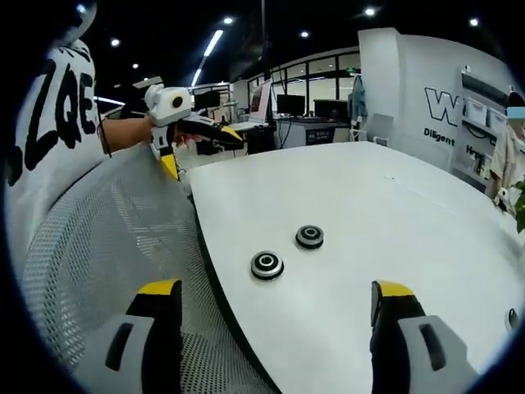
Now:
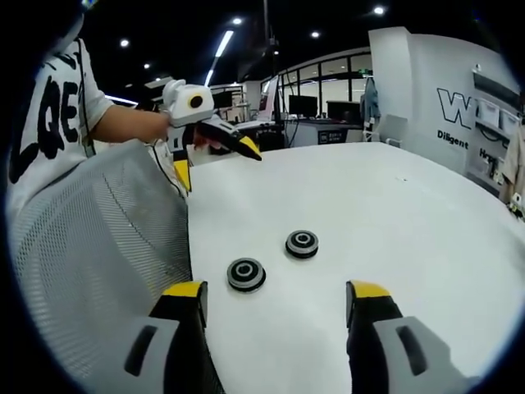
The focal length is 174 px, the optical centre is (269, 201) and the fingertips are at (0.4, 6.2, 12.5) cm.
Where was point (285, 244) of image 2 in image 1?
[296, 236]
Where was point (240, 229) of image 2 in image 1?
[252, 225]
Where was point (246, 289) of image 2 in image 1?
[267, 277]
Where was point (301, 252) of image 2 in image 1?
[309, 243]
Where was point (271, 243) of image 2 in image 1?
[282, 237]
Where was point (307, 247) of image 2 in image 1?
[314, 239]
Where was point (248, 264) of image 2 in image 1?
[269, 256]
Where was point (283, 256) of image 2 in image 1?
[293, 247]
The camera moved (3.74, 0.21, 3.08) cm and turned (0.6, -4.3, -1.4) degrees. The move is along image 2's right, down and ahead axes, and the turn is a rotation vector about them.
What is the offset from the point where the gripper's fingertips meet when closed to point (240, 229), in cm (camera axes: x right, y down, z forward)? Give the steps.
Same point in image 1: (252, 225)
Lens distortion: small
Without the rotation = (252, 225) rotated by (-0.6, 4.3, 1.4) degrees = (264, 226)
Parallax in x = 264 - 240 = 24 px
Pixels from centre = 264 - 269 = -5 px
Depth = (focal length * move right - pixels from centre * move ahead) / parallax = (174 * 3.74 - (-5) * 3.08) / 24 = (650.76 - (-15.4)) / 24 = 666.16 / 24 = 27.8 cm
Right of the camera = (x - centre x) * depth / focal length = (240 - 269) * 27.8 / 174 = -4.6 cm
Down from the camera = (y - centre y) * depth / focal length = (229 - 201) * 27.8 / 174 = 4.5 cm
From the fingertips = (right, down, depth) - fingertips = (-4.6, 4.5, 27.8) - (0.4, 6.2, 12.5) = (-5.0, -1.7, 15.3) cm
Between the fingers? no
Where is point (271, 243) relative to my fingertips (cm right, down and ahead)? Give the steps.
Same point in image 1: (282, 237)
Lens distortion: small
Without the rotation = (282, 237) rotated by (-0.6, 4.3, 1.4) degrees = (294, 240)
Parallax in x = 294 - 271 = 23 px
Pixels from centre = 294 - 269 = 25 px
Depth = (focal length * move right - pixels from centre * move ahead) / parallax = (174 * 3.74 - 25 * 3.08) / 23 = (650.76 - 77) / 23 = 573.76 / 23 = 24.9 cm
Right of the camera ~ 0.2 cm
Down from the camera ~ 6.2 cm
From the fingertips = (right, down, depth) - fingertips = (0.2, 6.2, 24.9) - (0.4, 6.2, 12.5) = (-0.2, 0.0, 12.4) cm
Between the fingers? no
